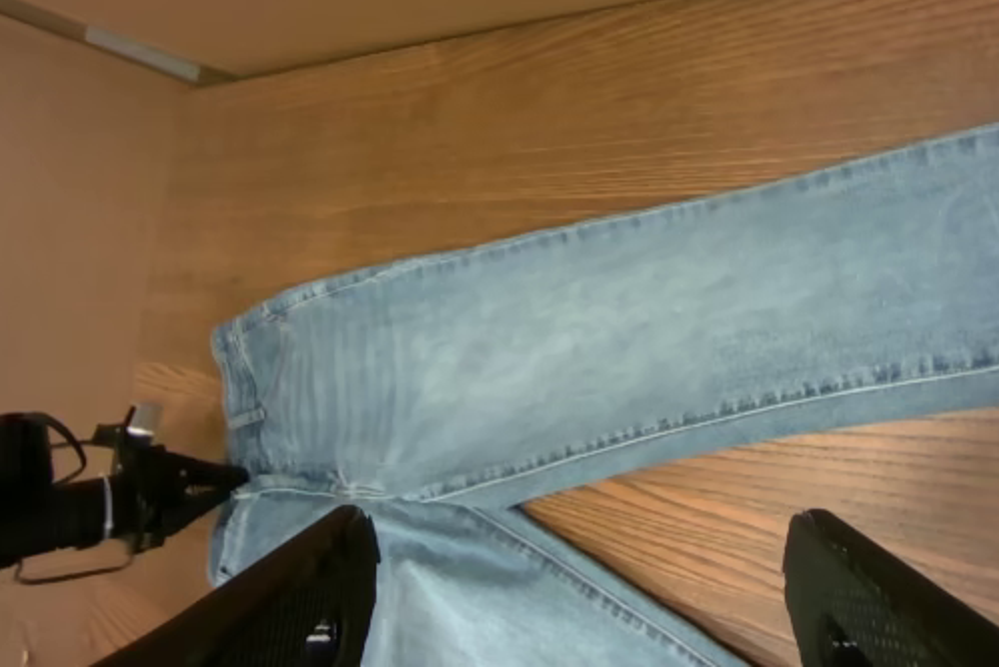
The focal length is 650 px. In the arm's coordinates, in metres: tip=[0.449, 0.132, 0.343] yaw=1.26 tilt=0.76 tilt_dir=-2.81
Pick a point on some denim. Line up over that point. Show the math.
Denim: at (977, 269)
Going straight down, the gripper lands at: (866, 437)
Error right in the picture ≈ 0.067 m
Error up in the picture ≈ 0.099 m
Picture right, in the arm's axes = (cos(yaw), sin(yaw)) = (cos(1.26), sin(1.26)) = (0.306, 0.952)
Picture up, in the arm's axes = (-sin(yaw), cos(yaw)) = (-0.952, 0.306)
Move = error right × picture right + error up × picture up = 0.067 × (0.306, 0.952) + 0.099 × (-0.952, 0.306) = (-0.074, 0.094) m
Target = tip + move = (0.449, 0.132) + (-0.074, 0.094) = (0.375, 0.226) m
Length of the move = √((-0.074)² + 0.094²) = 0.120 m
Lined up to begin with (within 0.02 m)? 0.120 ≥ 0.02, so no
